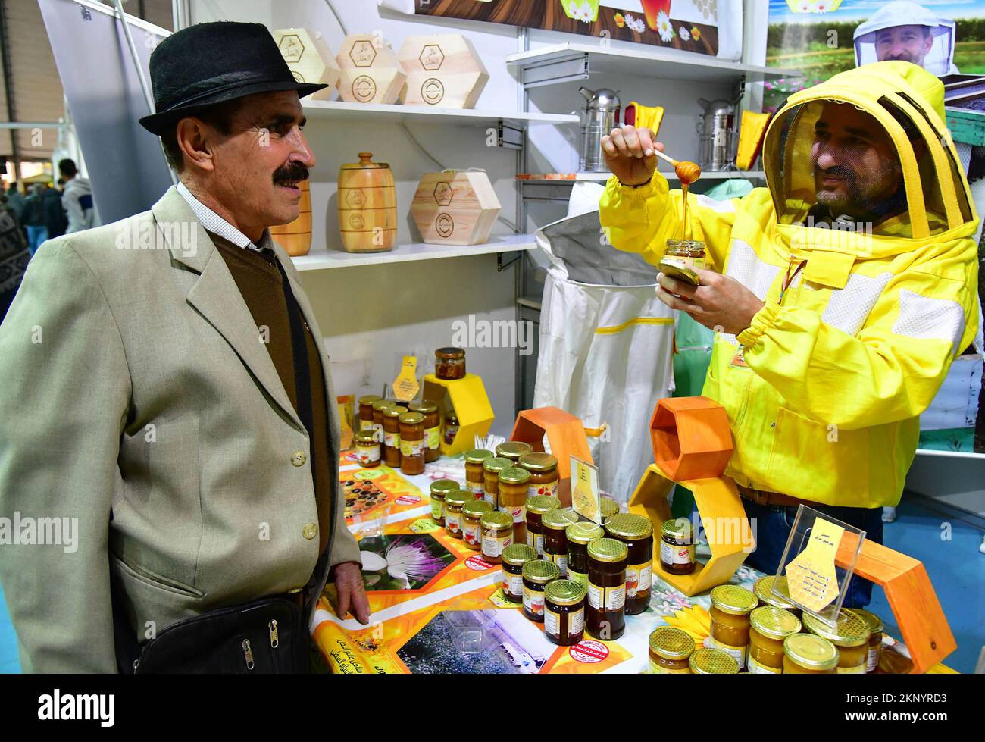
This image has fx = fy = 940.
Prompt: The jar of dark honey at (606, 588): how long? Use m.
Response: 0.142 m

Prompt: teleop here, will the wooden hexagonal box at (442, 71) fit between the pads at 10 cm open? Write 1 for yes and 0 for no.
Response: 0

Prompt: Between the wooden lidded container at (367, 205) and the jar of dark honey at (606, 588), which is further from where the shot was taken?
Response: the wooden lidded container

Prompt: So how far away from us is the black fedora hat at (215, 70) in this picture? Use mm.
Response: 1219 mm

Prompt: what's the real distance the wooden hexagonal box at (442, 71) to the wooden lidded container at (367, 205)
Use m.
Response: 0.374 m

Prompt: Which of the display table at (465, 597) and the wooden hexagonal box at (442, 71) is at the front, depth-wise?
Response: the display table

